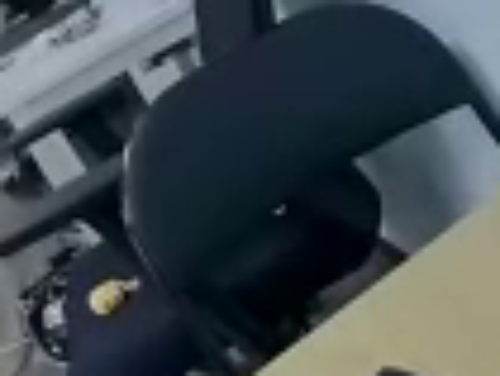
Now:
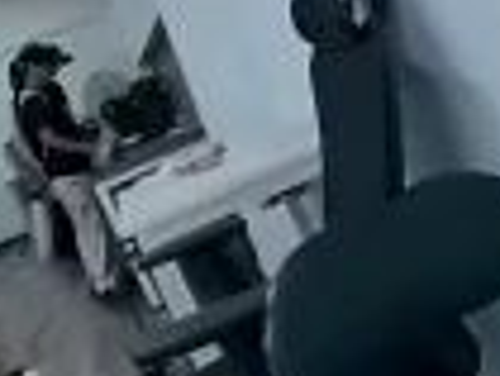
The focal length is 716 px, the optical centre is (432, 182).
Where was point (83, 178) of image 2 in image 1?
out of view
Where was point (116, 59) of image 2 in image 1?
out of view
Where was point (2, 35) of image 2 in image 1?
out of view
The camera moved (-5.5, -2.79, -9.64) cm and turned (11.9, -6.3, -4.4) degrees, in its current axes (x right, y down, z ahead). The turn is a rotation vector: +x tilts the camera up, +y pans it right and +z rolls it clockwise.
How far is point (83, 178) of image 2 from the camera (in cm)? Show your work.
Match in image 1: out of view, so can't triangulate
Depth ≈ 387.0 cm
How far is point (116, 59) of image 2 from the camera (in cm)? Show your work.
Match in image 1: out of view, so can't triangulate
Depth ≈ 507.2 cm
